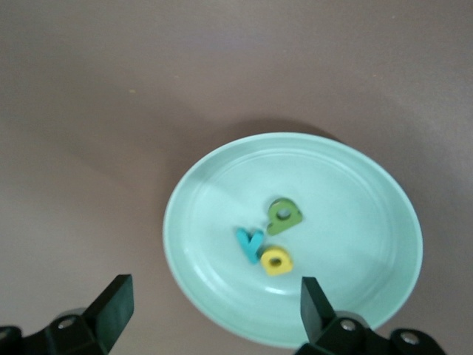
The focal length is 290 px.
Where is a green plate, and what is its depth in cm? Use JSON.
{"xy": [370, 185], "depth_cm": 20.4}
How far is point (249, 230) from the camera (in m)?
0.247
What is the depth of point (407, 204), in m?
0.189
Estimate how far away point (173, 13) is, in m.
0.200
